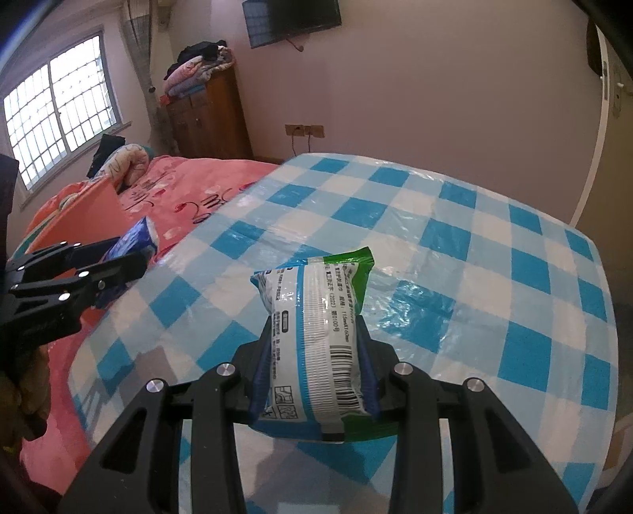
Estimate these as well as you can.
I'm trying to figure out how much farther back the spot at (250, 208) is than the spot at (343, 447). Any idea?
Options: 21.5 cm | 37.0 cm
=> 21.5 cm
Depth to the spot at (425, 263), please.
Options: 49.2 cm | 23.0 cm | 105.4 cm
=> 23.0 cm
How long would a straight line from the spot at (343, 447) to the spot at (425, 263) be?
Options: 8.5 cm | 18.3 cm
=> 18.3 cm
Judge whether the spot at (281, 180) lies more than 56 cm away from the camera.
Options: Yes | No
=> No
Give me the depth of the spot at (207, 203).
Options: 61.1 cm | 34.0 cm
=> 61.1 cm
Could you work out the distance between the spot at (281, 180) and the spot at (315, 109)?
Options: 66.2 cm | 133.0 cm | 33.0 cm
=> 133.0 cm
